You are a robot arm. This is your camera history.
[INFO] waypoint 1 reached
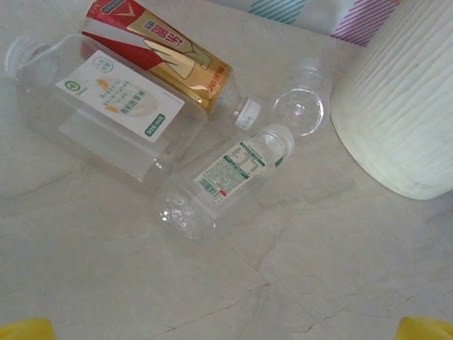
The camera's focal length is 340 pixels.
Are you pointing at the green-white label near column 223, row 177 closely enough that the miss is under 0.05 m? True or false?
true
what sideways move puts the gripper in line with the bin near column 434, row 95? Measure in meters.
right by 0.219
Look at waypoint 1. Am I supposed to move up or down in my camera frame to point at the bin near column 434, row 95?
up
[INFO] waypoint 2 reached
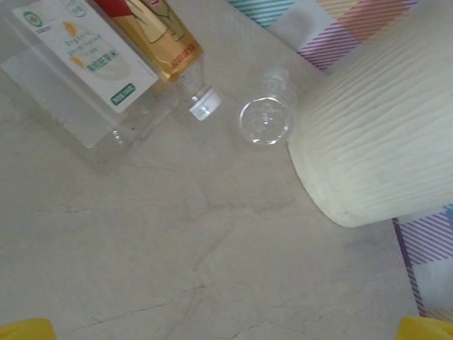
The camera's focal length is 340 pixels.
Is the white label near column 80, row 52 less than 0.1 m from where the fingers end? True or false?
false
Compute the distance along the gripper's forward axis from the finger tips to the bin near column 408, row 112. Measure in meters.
0.293
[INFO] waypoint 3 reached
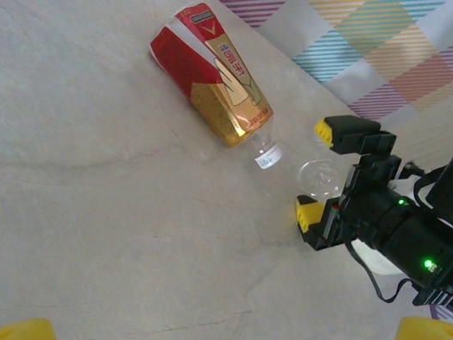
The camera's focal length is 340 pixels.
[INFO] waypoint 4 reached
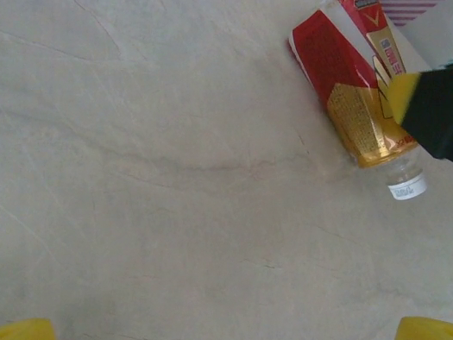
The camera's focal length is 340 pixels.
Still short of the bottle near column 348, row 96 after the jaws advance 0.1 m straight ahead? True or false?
true
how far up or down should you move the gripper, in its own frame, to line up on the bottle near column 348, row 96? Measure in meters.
up by 0.033
